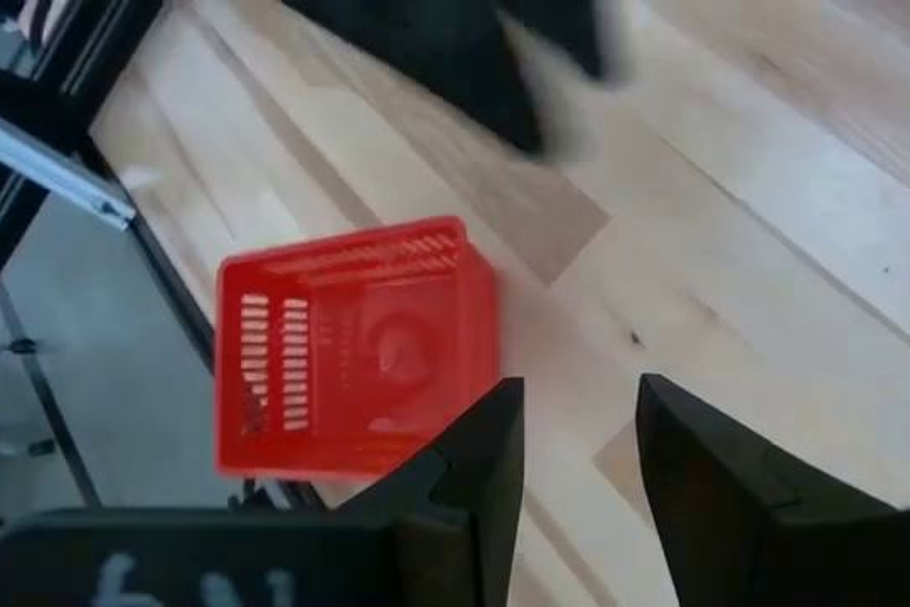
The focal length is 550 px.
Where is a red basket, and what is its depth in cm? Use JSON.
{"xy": [358, 312], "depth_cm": 32.2}
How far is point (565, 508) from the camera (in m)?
0.266
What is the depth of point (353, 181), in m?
0.339
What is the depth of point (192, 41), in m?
0.425
